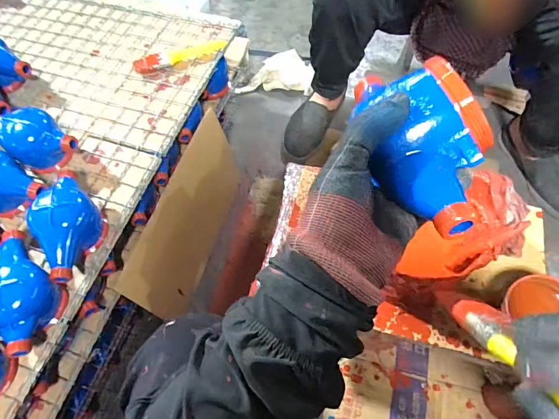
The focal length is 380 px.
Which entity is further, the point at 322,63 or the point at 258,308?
the point at 322,63

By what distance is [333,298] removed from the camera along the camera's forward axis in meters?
0.23

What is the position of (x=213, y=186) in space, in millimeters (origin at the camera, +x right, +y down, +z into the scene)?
(-137, -48, 777)

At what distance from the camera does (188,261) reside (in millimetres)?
763

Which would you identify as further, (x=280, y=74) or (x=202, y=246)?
(x=280, y=74)

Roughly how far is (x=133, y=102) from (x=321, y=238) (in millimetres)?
567

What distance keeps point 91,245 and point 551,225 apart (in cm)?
92.7

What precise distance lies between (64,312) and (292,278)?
1.344ft

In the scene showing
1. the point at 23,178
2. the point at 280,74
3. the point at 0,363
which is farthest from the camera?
the point at 280,74

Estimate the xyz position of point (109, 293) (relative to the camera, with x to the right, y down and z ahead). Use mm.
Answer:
(-277, 136, 609)

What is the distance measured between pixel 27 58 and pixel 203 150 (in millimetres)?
398

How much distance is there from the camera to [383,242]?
0.25 meters

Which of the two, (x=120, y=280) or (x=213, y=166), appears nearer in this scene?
(x=120, y=280)

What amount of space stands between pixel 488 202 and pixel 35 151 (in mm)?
646

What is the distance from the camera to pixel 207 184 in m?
0.76

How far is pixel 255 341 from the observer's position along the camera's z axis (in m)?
0.23

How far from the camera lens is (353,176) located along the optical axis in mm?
240

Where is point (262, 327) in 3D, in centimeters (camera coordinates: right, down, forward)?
(-1.1, 7.2, 23.0)

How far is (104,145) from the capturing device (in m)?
0.63

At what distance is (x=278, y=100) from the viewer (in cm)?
107.2

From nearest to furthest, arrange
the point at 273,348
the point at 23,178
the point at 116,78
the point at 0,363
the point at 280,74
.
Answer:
the point at 273,348 → the point at 0,363 → the point at 23,178 → the point at 116,78 → the point at 280,74

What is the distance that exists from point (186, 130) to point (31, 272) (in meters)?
0.34

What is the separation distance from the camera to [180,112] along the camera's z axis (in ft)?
2.16
